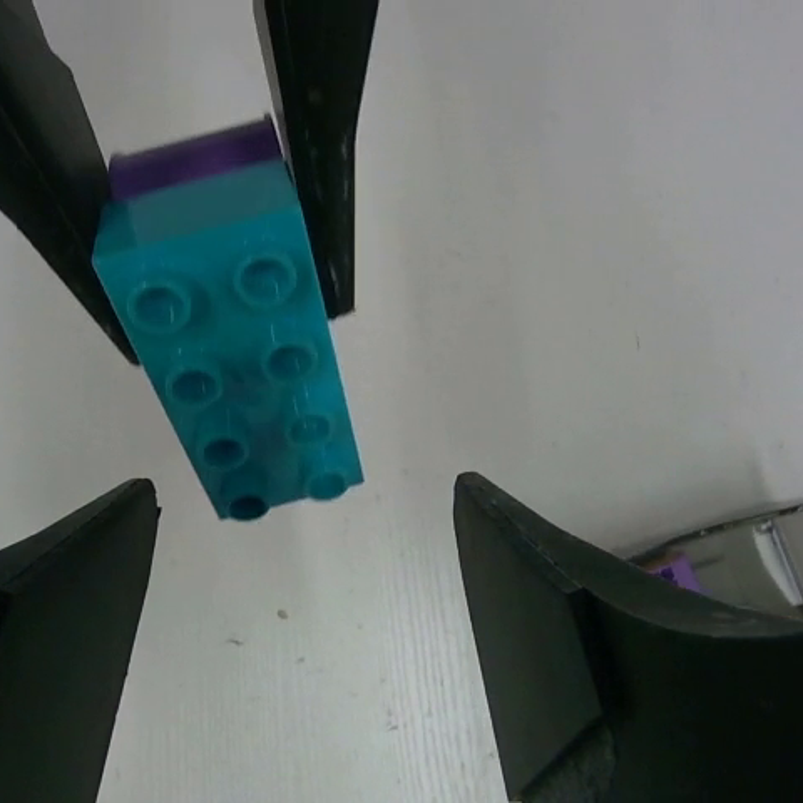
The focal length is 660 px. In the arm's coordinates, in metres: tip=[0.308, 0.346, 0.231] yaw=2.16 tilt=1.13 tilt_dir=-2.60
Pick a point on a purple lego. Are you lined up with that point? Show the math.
Purple lego: at (211, 154)
Going straight down, the gripper lands at: (304, 491)
Offset right in the picture ≈ -0.019 m
Offset up in the picture ≈ 0.057 m
Picture right, in the arm's axes = (cos(yaw), sin(yaw)) = (cos(2.16), sin(2.16)) = (-0.556, 0.831)
Picture up, in the arm's axes = (-sin(yaw), cos(yaw)) = (-0.831, -0.556)
Move = offset right × picture right + offset up × picture up = -0.019 × (-0.556, 0.831) + 0.057 × (-0.831, -0.556) = (-0.037, -0.047) m
Target = tip + move = (0.308, 0.346) + (-0.037, -0.047) = (0.271, 0.299) m
Length of the move = √((-0.037)² + (-0.047)²) = 0.060 m
Lined up (within 0.02 m)? 0.060 ≥ 0.02, so no
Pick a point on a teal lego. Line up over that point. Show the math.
Teal lego: at (203, 260)
Going straight down, the gripper lands at: (304, 491)
Offset right in the picture ≈ -0.018 m
Offset up in the picture ≈ 0.029 m
Picture right, in the arm's axes = (cos(yaw), sin(yaw)) = (cos(2.16), sin(2.16)) = (-0.556, 0.831)
Picture up, in the arm's axes = (-sin(yaw), cos(yaw)) = (-0.831, -0.556)
Move = offset right × picture right + offset up × picture up = -0.018 × (-0.556, 0.831) + 0.029 × (-0.831, -0.556) = (-0.014, -0.031) m
Target = tip + move = (0.308, 0.346) + (-0.014, -0.031) = (0.294, 0.315) m
Length of the move = √((-0.014)² + (-0.031)²) = 0.034 m
Lined up before the move (within 0.02 m)? 0.034 ≥ 0.02, so no
